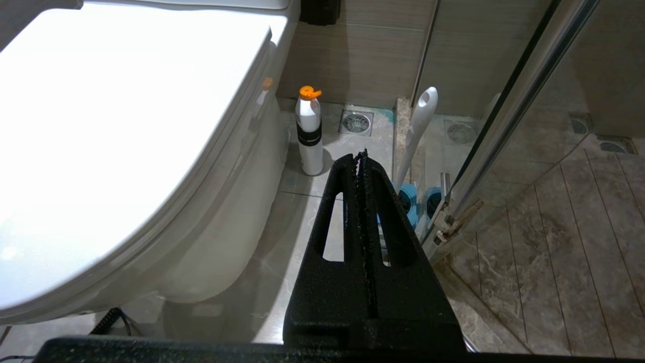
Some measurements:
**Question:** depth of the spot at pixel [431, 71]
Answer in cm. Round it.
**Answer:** 79 cm

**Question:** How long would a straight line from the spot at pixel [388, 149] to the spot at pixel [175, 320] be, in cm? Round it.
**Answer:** 68 cm

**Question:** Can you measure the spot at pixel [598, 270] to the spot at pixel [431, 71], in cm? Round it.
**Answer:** 60 cm

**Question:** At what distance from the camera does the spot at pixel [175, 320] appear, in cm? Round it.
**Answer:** 69 cm

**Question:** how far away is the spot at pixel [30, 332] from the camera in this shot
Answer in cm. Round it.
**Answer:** 67 cm

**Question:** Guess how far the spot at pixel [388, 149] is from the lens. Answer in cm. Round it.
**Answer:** 92 cm

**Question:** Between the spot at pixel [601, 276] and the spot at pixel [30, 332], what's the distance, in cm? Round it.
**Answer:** 124 cm

